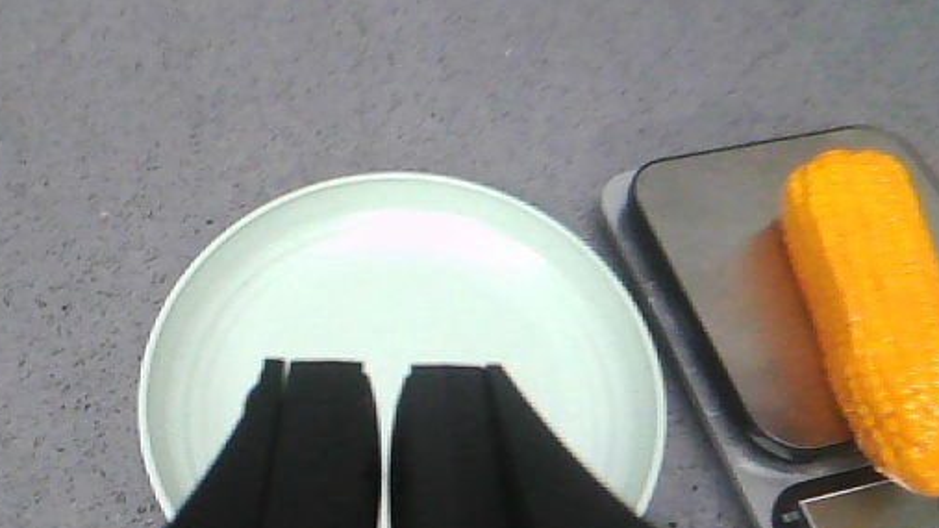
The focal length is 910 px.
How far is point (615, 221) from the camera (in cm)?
41.4
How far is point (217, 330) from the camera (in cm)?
38.1
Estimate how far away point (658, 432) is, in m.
0.340
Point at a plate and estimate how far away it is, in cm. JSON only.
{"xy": [393, 273], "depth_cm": 40.1}
